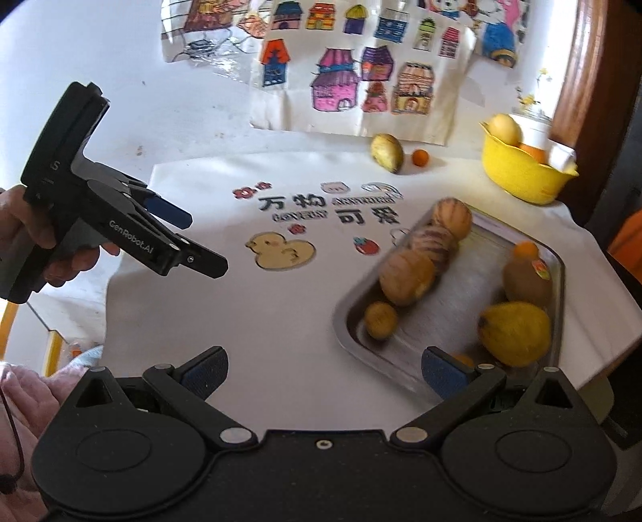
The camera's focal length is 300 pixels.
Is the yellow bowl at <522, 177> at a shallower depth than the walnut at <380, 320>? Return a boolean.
false

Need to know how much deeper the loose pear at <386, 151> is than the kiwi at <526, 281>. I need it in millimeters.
~194mm

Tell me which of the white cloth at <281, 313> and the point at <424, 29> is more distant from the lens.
the point at <424, 29>

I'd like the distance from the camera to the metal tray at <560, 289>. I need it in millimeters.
~274mm

